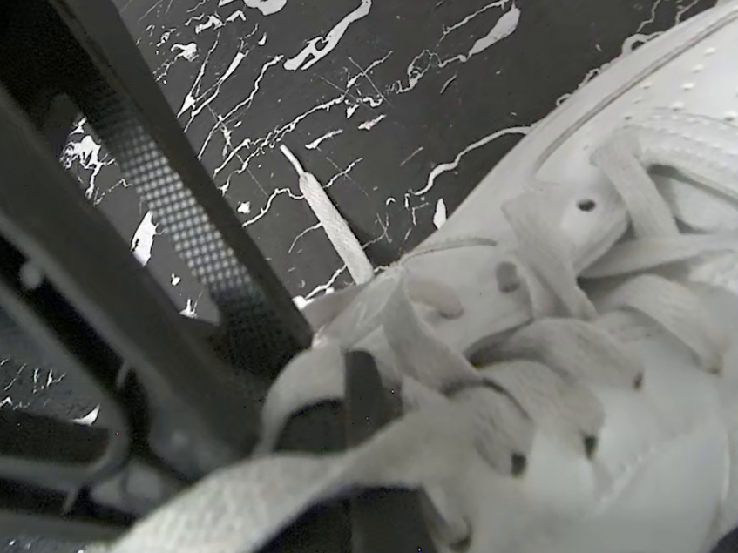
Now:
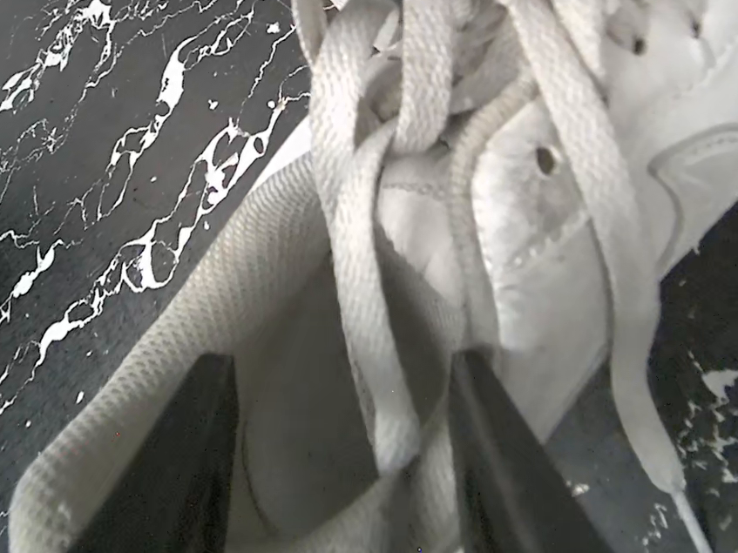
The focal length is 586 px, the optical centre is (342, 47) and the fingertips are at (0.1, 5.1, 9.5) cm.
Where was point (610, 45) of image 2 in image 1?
[479, 470]
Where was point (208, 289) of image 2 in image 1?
out of view
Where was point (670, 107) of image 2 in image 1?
[553, 541]
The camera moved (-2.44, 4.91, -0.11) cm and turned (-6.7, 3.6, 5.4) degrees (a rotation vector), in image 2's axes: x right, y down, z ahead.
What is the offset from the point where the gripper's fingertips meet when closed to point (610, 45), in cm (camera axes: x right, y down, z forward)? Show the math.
In image 1: (479, 470)
Lens distortion: small
Corrected for the turn = (479, 470) rotated by (6.7, -3.6, -5.4) degrees = (465, 357)
Disparity in y = 357 - 45 = 312 px
Pixels from centre = 357 - 47 = 310 px
Depth = (focal length * move down - pixels from centre * move ahead) / disparity = (586 * 4.91 - 310 * (-0.11)) / 312 = (2877.26 - (-34.1)) / 312 = 2911.36 / 312 = 9.3 cm
Right of the camera = (x - centre x) * depth / focal length = (610 - 342) * 9.3 / 586 = 4.3 cm
Down from the camera = (y - centre y) * depth / focal length = (45 - 47) * 9.3 / 586 = 0.0 cm
Offset = (right, down, depth) - fingertips = (4.3, 0.0, 9.3) - (0.1, 5.1, 9.5) = (4.2, -5.1, -0.2) cm
Is that point where the fingertips would close? no
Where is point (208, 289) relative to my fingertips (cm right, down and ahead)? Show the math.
In image 1: out of view, so can't triangulate
Estimated depth ~ 13.0 cm
Right of the camera ~ -3.0 cm
Down from the camera ~ 5.0 cm
Offset = (right, down, depth) - fingertips = (-3.0, 5.0, 13.0) - (0.1, 5.1, 9.5) = (-3.1, -0.1, 3.5) cm
Is that point where the fingertips would close? no
